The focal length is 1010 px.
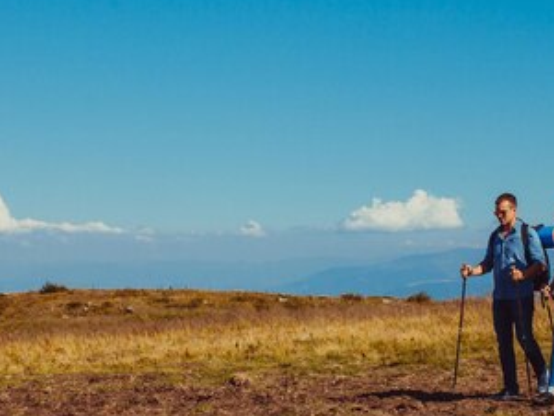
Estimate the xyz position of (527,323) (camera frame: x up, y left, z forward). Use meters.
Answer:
(-1.65, -3.57, 14.18)

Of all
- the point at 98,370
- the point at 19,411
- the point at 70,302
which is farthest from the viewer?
the point at 70,302

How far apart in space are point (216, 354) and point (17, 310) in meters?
21.0

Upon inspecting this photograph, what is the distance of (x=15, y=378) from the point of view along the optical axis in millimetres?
21856

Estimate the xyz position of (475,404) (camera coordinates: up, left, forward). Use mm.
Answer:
(-2873, -2908, 14669)

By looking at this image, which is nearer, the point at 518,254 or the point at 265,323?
the point at 518,254

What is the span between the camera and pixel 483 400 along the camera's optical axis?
14989mm

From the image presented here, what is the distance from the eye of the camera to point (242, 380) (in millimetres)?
18712

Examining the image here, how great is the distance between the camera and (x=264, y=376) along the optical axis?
779 inches

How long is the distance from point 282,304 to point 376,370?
902 inches

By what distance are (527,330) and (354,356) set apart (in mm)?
8435

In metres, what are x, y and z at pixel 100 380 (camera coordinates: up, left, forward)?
(-3.41, 3.48, 20.73)

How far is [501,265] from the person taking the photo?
46.4 ft

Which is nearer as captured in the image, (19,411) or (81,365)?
(19,411)

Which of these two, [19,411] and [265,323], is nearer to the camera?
[19,411]

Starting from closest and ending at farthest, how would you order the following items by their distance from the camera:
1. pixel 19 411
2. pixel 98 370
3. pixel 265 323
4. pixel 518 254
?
pixel 518 254, pixel 19 411, pixel 98 370, pixel 265 323

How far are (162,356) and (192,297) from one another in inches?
820

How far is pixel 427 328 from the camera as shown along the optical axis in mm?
26559

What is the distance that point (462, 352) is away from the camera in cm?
2146

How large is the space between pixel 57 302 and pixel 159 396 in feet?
90.7

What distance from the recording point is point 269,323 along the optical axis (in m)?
33.6

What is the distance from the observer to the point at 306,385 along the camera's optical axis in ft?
59.6

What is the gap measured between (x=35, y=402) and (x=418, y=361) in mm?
7486
